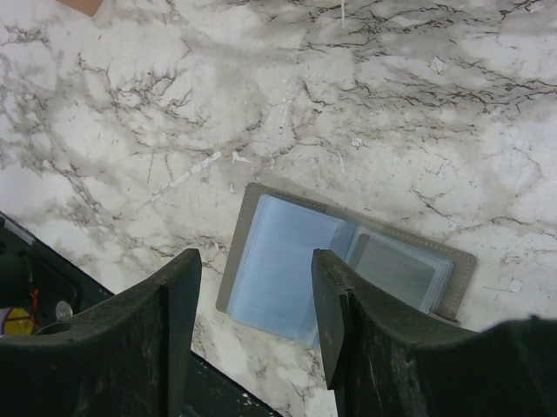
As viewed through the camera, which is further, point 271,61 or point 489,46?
point 271,61

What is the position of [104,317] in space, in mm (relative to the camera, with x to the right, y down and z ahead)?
(-38, 23, 80)

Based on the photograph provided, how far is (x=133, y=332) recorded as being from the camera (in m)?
0.07

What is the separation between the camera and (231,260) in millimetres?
290

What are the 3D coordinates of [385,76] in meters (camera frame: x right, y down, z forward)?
(0.071, -0.088, 0.251)

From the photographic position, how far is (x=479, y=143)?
0.23m

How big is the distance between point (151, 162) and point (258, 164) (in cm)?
11.7

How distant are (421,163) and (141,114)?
0.853ft

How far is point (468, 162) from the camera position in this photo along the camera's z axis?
0.751ft

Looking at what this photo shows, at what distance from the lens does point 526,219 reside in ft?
0.71

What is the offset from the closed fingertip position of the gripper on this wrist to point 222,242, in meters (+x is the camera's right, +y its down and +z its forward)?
(-0.039, 0.010, 0.167)

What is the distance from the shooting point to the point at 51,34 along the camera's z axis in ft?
1.40

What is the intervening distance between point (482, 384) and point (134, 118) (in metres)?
0.38

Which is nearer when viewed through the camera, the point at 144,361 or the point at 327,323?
the point at 144,361

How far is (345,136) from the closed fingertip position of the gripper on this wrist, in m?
0.15

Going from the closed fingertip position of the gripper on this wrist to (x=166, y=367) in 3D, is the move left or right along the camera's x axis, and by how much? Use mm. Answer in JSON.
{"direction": "left", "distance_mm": 21}

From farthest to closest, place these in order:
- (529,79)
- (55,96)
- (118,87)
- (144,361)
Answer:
1. (55,96)
2. (118,87)
3. (529,79)
4. (144,361)

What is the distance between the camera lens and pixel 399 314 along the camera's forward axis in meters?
0.08

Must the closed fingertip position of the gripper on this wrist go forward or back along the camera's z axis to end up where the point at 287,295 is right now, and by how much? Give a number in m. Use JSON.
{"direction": "forward", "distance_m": 0.115}

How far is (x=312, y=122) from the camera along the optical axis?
27.7cm

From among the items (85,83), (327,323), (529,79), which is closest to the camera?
(327,323)

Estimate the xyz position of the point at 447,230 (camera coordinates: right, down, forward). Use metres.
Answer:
(0.105, 0.014, 0.235)

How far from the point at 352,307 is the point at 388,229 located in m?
0.17

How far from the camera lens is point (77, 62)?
0.41 m

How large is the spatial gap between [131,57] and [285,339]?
30.0cm

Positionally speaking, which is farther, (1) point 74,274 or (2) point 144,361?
(1) point 74,274

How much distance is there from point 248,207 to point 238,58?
0.13m
